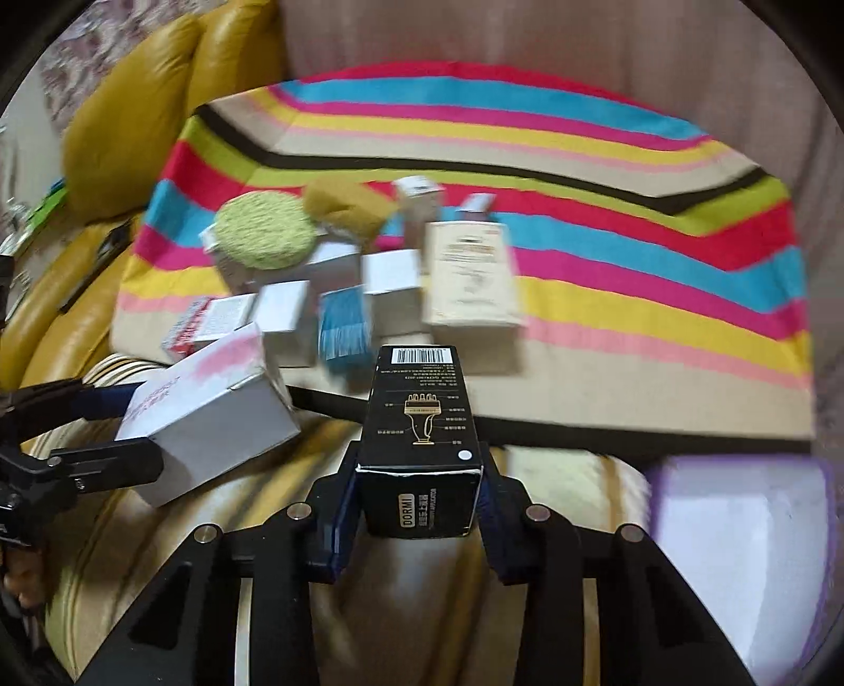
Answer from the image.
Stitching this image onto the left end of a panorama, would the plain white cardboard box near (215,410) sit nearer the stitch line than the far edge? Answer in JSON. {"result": "no"}
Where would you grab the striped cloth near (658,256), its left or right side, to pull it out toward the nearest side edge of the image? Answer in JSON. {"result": "right"}
